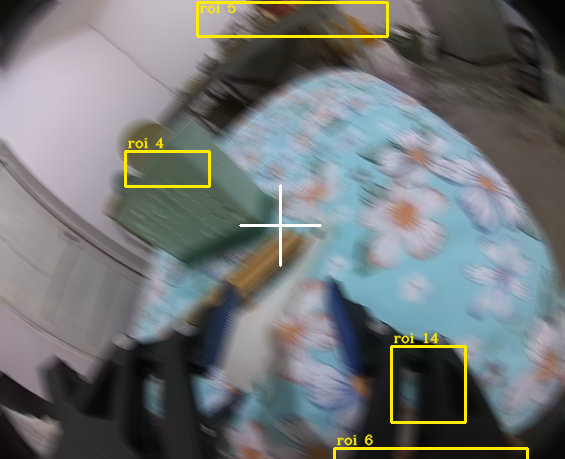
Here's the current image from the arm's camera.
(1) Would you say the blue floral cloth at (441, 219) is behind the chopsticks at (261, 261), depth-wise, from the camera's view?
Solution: No
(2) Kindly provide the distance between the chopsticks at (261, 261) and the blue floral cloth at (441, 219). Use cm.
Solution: I get 15.2 centimetres.
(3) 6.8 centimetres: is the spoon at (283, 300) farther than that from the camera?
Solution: Yes
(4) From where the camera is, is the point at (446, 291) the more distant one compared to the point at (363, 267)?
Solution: No
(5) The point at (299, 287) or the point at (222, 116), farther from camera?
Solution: The point at (222, 116) is further away.
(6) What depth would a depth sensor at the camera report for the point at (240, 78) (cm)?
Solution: Its depth is about 142.6 centimetres.
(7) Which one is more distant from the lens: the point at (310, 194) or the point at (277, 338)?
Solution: The point at (310, 194) lies farther out.
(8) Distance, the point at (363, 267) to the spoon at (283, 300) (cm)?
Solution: About 6.6 centimetres, straight-line.
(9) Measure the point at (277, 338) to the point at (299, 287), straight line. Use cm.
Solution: 4.3 centimetres or so.
